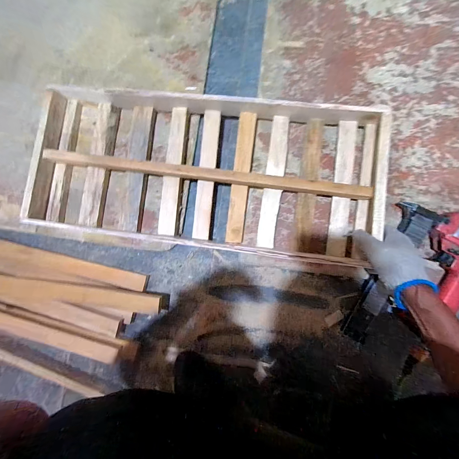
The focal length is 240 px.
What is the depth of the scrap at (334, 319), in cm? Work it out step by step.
Edge pixels: (325, 323), (343, 313)
Physical size ≈ 4.5 cm
Size in pixels = √((343 − 325)² + (323 − 313)²) = 21 px
Depth = focal length × physical size / size in pixels = 240 × 4.5 / 21 = 51.4 cm
